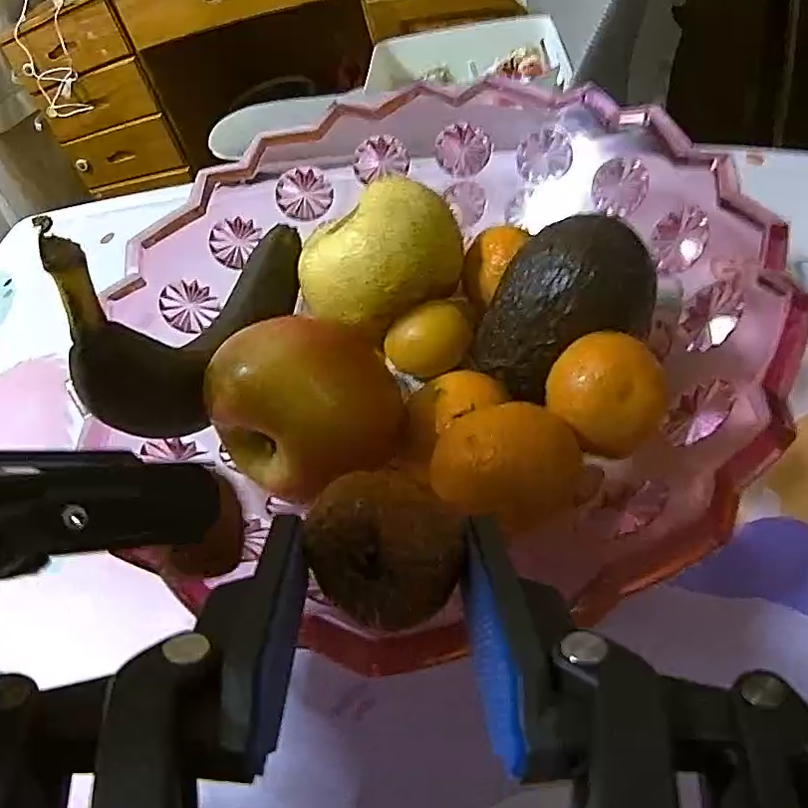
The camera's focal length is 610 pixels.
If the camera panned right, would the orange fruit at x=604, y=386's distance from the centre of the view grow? no
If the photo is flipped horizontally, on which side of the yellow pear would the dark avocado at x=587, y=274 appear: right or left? left
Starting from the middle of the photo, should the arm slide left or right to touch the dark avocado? right
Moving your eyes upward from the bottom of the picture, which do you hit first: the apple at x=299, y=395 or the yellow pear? the apple
